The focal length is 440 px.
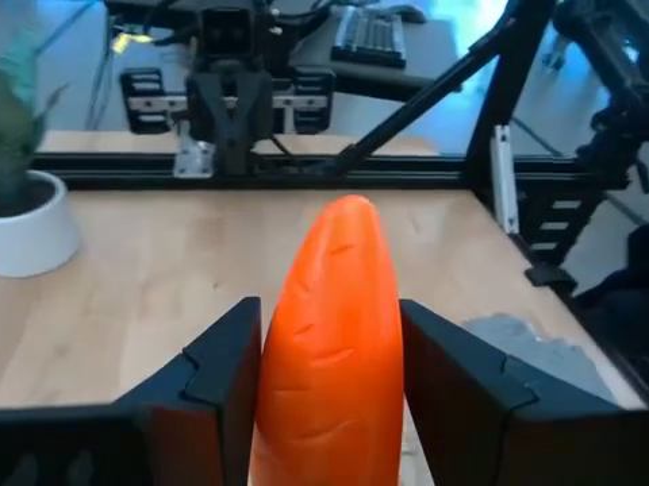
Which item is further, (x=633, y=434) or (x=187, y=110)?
(x=187, y=110)

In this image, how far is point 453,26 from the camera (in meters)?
1.21

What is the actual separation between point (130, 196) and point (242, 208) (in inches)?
5.81

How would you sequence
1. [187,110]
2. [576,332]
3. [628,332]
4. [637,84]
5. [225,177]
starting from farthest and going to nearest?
[628,332], [637,84], [225,177], [576,332], [187,110]

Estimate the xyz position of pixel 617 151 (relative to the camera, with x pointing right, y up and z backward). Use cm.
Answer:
(45.1, 14.1, -70.3)

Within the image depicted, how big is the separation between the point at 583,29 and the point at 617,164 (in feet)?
0.76

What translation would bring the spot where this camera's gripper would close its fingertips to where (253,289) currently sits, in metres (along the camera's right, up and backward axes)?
(-0.078, -0.029, -0.348)

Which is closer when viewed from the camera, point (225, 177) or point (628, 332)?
point (225, 177)

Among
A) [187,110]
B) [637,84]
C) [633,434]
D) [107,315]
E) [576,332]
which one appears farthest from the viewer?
[637,84]

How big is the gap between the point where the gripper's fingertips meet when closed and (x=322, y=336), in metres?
0.02

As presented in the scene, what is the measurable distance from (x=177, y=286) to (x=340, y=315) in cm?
38.9

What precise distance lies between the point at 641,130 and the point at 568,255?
0.810 feet

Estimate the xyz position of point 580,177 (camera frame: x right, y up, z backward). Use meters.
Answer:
(0.401, 0.103, -0.711)

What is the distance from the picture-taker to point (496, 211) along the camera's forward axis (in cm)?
62.3

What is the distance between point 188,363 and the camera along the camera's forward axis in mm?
71

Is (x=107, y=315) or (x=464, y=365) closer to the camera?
(x=464, y=365)

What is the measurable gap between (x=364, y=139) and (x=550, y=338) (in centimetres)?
33.4

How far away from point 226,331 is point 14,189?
1.404 ft

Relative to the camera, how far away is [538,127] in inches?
109.62

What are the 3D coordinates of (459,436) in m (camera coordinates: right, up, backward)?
(0.023, -0.033, -0.075)

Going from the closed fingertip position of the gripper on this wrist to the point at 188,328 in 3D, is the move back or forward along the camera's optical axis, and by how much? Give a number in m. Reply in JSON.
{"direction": "forward", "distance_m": 0.297}

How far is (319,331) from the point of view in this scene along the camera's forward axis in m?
0.09

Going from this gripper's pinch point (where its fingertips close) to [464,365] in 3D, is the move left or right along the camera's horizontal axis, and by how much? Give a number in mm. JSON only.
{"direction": "right", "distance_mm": 20}

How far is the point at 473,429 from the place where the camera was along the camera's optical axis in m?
0.07

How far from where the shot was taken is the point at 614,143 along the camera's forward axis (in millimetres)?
697

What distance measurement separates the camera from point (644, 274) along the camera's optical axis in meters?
0.83

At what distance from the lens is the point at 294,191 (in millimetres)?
615
